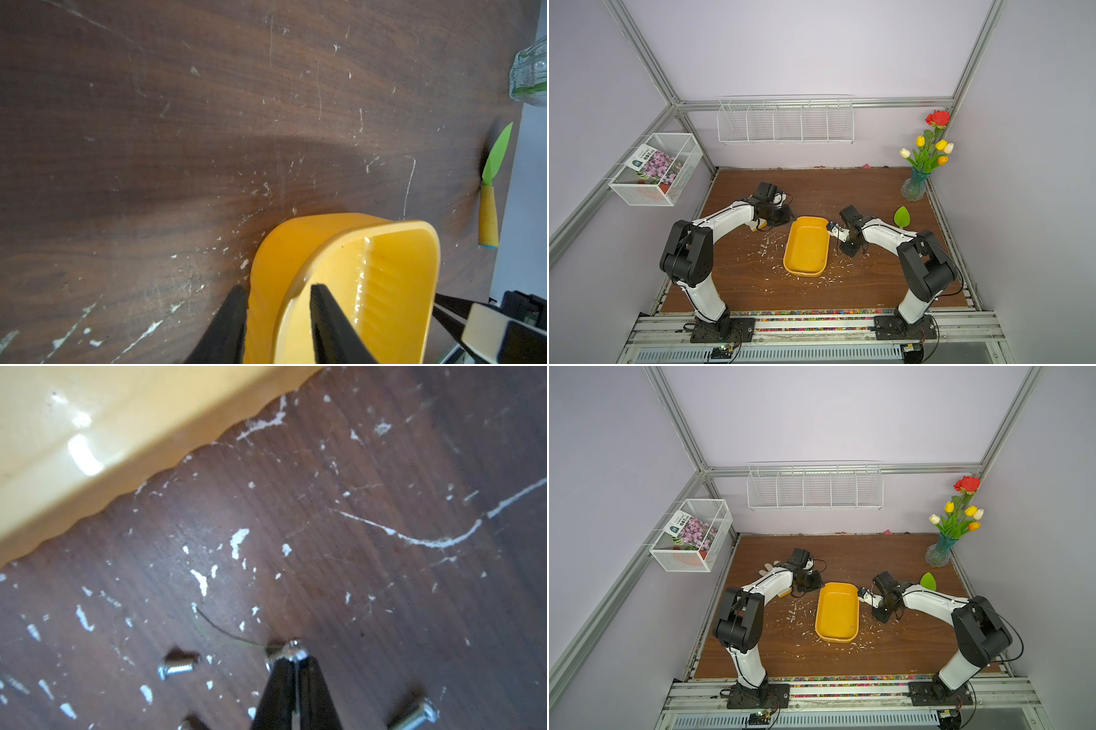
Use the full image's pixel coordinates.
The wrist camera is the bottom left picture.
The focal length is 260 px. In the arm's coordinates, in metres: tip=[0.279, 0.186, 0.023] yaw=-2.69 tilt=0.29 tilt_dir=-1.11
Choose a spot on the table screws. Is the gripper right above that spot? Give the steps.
Table screws: pixel (177, 666)
Where the gripper would land: (292, 652)
Error right in the picture ≈ -0.048 m
Error up in the picture ≈ -0.007 m
Picture right, in the arm's axes = (cos(yaw), sin(yaw)) = (cos(-2.69), sin(-2.69)) = (-0.900, -0.436)
Picture up, in the arm's axes = (-sin(yaw), cos(yaw)) = (0.436, -0.900)
Move = error right · picture right + error up · picture up = -0.048 · (-0.900, -0.436) + (-0.007) · (0.436, -0.900) = (0.040, 0.027) m
Target = tip + move = (0.279, 0.186) + (0.040, 0.027) = (0.319, 0.213) m
Distance to move = √(0.040² + 0.027²) = 0.048 m
Lined up (within 0.02 m)? 0.048 ≥ 0.02, so no
